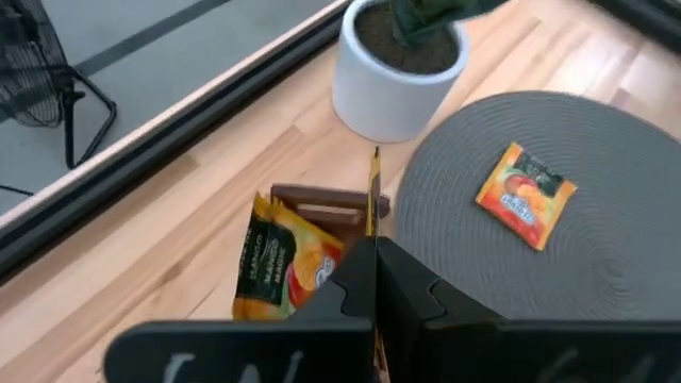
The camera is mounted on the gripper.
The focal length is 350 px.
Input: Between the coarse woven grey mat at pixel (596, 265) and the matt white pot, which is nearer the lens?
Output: the matt white pot
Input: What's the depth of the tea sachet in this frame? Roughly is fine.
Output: about 11 in
